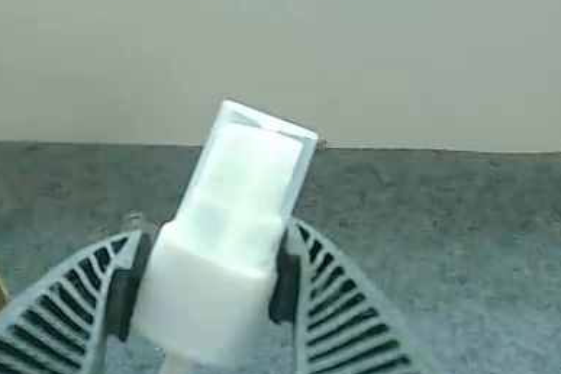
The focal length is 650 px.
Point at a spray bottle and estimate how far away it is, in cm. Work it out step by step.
Position in the image: (210, 271)
Endpoints: (147, 270), (265, 308)
Span in pixels = sqrt((265 - 147)**2 + (308 - 270)**2) = 124 px
Actual span ~ 2.2 cm
Depth = focal length * actual span / span in pixels = 650 * 2.2 / 124 = 11.5 cm
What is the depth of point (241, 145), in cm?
12.3
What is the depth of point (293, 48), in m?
0.507
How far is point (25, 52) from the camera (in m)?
0.543
